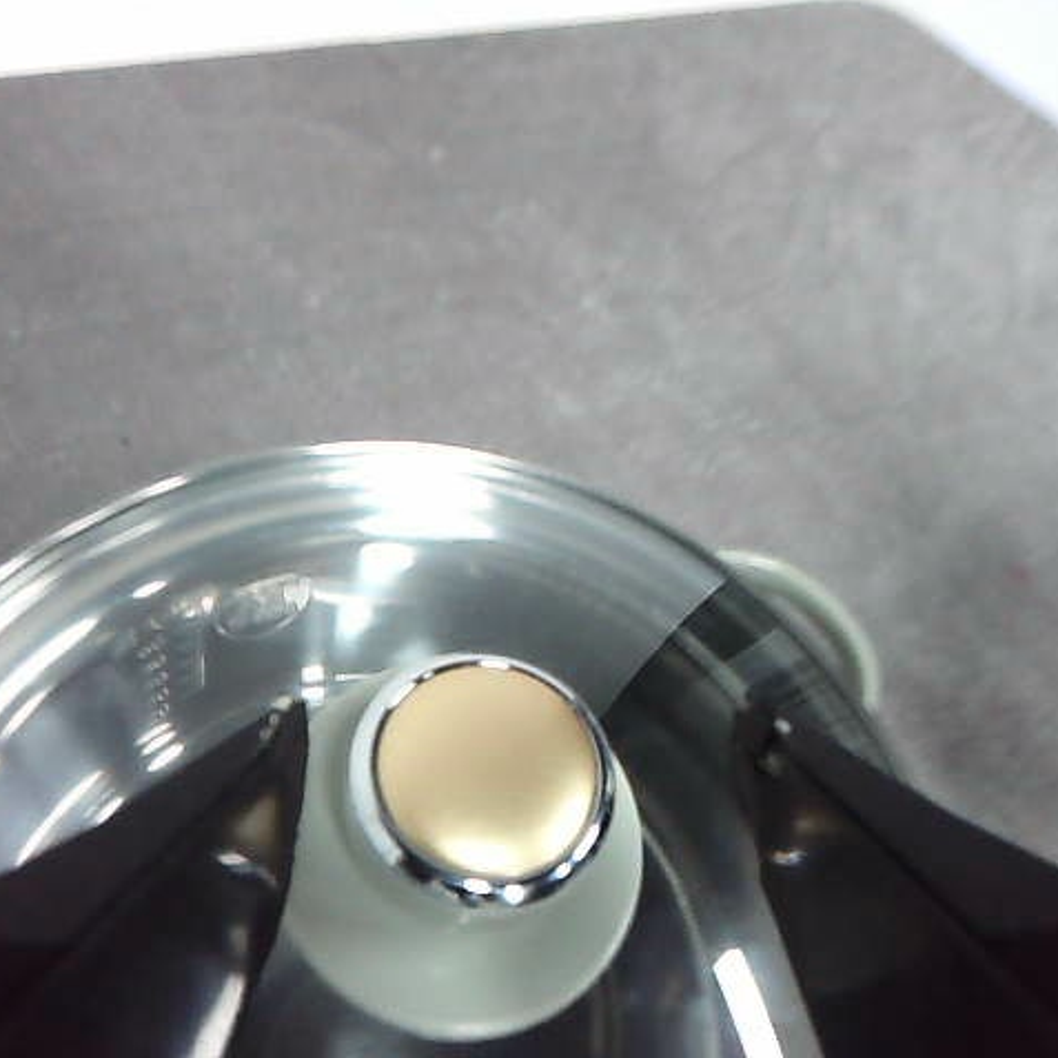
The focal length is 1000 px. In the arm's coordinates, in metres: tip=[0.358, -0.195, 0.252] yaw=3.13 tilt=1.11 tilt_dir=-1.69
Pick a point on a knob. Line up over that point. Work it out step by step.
Knob: at (489, 775)
Going straight down, the gripper lands at: (476, 849)
Offset right in the image ≈ 0.001 m
Offset up in the image ≈ 0.012 m
Image right, in the arm's axes = (cos(yaw), sin(yaw)) = (cos(3.13), sin(3.13)) = (-1.000, 0.012)
Image up, in the arm's axes = (-sin(yaw), cos(yaw)) = (-0.012, -1.000)
Move = offset right × image right + offset up × image up = 0.001 × (-1.000, 0.012) + 0.012 × (-0.012, -1.000) = (-0.001, -0.012) m
Goal = tip + move = (0.358, -0.195) + (-0.001, -0.012) = (0.357, -0.207) m
Distance to move = √((-0.001)² + (-0.012)²) = 0.012 m
Lined up already (within 0.02 m)? 0.012 < 0.02, so yes
